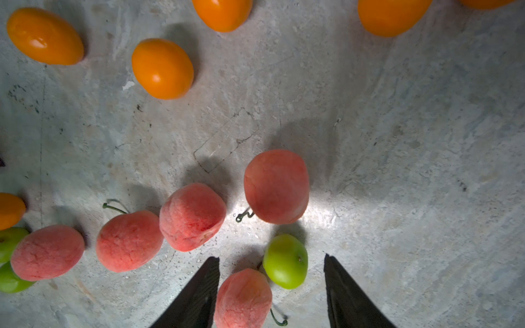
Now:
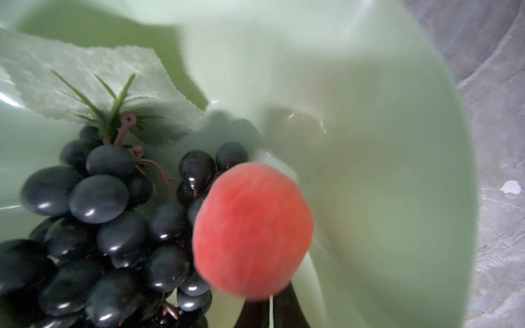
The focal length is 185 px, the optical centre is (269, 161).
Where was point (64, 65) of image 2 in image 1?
out of view
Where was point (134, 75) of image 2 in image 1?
out of view
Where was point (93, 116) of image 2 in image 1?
out of view
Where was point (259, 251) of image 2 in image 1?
moved
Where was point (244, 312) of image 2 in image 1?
on the gripper
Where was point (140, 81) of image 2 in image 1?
out of view
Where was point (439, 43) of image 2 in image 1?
out of view
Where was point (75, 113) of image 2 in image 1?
out of view
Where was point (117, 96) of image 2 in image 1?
out of view
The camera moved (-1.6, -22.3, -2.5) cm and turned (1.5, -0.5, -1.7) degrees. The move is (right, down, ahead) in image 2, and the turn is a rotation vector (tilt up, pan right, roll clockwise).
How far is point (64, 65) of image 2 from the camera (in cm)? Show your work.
Match in image 1: out of view, so can't triangulate
Depth by eye ≈ 7.2 cm
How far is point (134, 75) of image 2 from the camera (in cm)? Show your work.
Match in image 1: out of view, so can't triangulate
Depth by eye ≈ 7.5 cm
